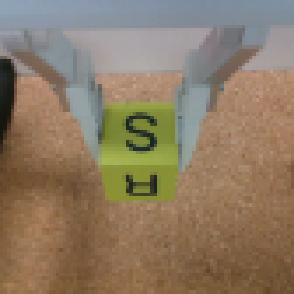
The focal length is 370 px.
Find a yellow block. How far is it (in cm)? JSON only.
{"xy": [138, 159], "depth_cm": 16.7}
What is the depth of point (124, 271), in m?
0.326
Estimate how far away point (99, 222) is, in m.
0.352
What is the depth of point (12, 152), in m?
0.398
